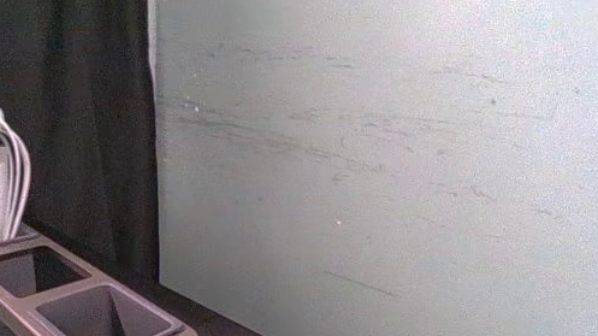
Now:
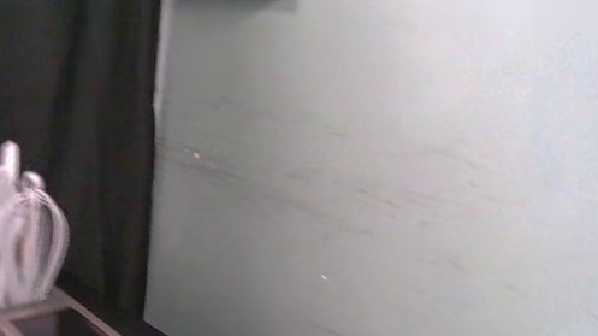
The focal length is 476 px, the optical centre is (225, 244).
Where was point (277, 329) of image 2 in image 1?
[293, 283]
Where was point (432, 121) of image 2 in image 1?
[443, 36]
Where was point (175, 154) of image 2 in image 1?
[174, 111]
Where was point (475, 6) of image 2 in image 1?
out of view
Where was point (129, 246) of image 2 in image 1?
[136, 211]
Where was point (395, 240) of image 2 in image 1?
[411, 174]
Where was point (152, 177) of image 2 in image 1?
[153, 137]
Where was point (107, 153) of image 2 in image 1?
[104, 116]
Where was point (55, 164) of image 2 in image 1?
[52, 131]
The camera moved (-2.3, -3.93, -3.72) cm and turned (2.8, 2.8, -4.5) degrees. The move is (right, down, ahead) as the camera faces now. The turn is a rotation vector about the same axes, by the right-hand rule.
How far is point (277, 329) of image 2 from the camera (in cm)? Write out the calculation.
In image 1: (293, 283)
Lens distortion: small
With the camera's turn undone = (293, 283) rotated by (-2.8, -2.8, 4.5) degrees = (266, 311)
Shift in y = 311 - 329 = -18 px
Pixels from centre = 311 - 244 = 67 px
Depth = (focal length * move down - pixels from centre * move ahead) / shift = (476 * (-3.93) - 67 * (-3.72)) / (-18) = (-1870.68 - (-249.24)) / (-18) = -1621.44 / (-18) = 90.1 cm
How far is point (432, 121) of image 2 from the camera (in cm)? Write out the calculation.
In image 1: (443, 36)
Lens distortion: small
With the camera's turn undone = (443, 36) rotated by (-2.8, -2.8, 4.5) degrees = (426, 83)
Shift in y = 83 - 121 = -38 px
Pixels from centre = 83 - 244 = -161 px
Depth = (focal length * move down - pixels from centre * move ahead) / shift = (476 * (-3.93) - (-161) * (-3.72)) / (-38) = (-1870.68 - 598.92) / (-38) = -2469.6 / (-38) = 65.0 cm
